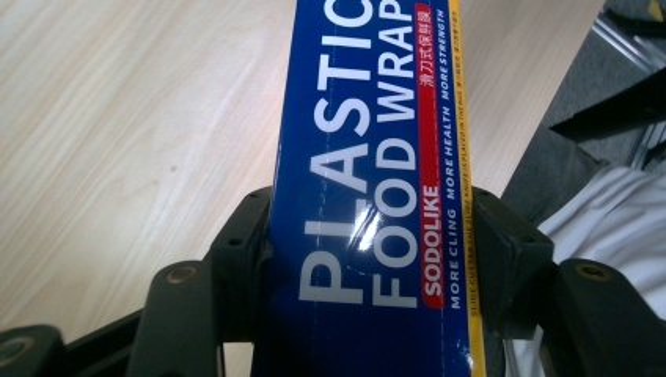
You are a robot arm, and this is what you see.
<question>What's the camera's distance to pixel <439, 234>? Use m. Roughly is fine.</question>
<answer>About 0.09m.</answer>
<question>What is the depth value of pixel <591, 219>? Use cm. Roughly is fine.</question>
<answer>About 37cm.</answer>
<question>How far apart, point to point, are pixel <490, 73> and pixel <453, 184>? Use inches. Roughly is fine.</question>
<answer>About 10in.</answer>
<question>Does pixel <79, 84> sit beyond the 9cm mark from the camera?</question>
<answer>Yes.</answer>
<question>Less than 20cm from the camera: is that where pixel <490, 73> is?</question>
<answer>No.</answer>
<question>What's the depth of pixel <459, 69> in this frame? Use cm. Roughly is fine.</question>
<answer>About 11cm.</answer>
